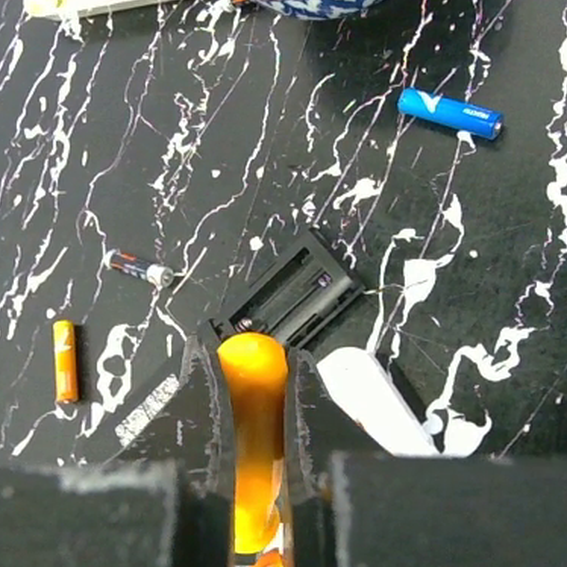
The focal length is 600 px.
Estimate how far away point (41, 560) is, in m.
0.04
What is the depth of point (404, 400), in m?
0.22
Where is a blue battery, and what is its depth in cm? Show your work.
Location: (484, 122)
Edges: (399, 98), (501, 127)
Span in the image = sqrt((501 - 399)^2 + (127 - 98)^2) = 106 px
True span: about 4.4 cm
Distance = focal length * true span / span in the image = 600 * 4.4 / 106 = 24.9 cm
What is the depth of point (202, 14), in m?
0.34
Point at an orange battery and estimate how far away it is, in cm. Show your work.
Location: (65, 360)
Edges: (63, 320), (67, 402)
Span in the image = sqrt((67 - 63)^2 + (402 - 320)^2) = 82 px
True span: about 4.4 cm
Distance = focal length * true span / span in the image = 600 * 4.4 / 82 = 32.2 cm
